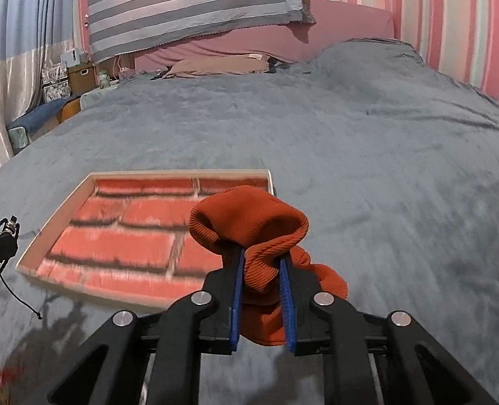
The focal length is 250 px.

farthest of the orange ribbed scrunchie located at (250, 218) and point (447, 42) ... point (447, 42)
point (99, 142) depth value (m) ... 0.626
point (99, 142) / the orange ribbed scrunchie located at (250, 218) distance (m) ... 0.697
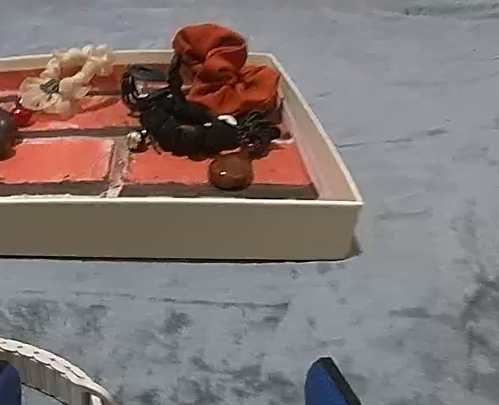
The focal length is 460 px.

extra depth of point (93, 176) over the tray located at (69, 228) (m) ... 0.073
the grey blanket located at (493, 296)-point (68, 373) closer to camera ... point (68, 373)
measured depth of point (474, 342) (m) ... 0.186
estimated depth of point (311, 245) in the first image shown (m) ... 0.305
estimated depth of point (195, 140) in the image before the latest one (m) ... 0.577
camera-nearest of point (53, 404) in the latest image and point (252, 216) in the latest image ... point (53, 404) in the latest image
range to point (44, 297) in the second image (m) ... 0.185
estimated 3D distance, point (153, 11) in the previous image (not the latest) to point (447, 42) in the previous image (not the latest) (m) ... 1.949
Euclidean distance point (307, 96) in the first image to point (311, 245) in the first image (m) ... 0.767
